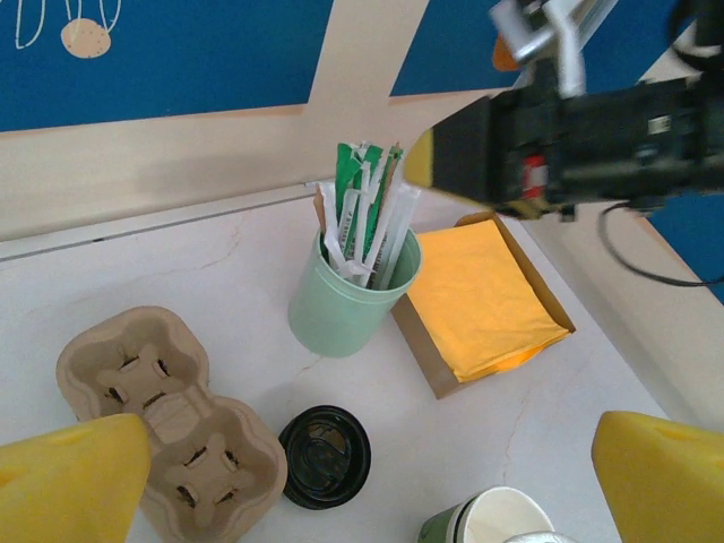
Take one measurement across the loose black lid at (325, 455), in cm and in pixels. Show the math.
Real span ≈ 9.0 cm
Edges: (320, 405), (331, 507)
Span in the image = sqrt((331 - 320)^2 + (507 - 405)^2) = 103 px
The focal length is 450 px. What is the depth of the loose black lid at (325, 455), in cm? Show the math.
Distance from the camera = focal length * real span / span in the image = 450 * 9.0 / 103 = 39.3 cm
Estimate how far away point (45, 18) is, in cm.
34.4
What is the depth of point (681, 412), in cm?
66.1
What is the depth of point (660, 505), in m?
0.075
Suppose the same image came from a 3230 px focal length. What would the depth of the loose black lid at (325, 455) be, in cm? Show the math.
Distance from the camera = focal length * real span / span in the image = 3230 * 9.0 / 103 = 282.2 cm
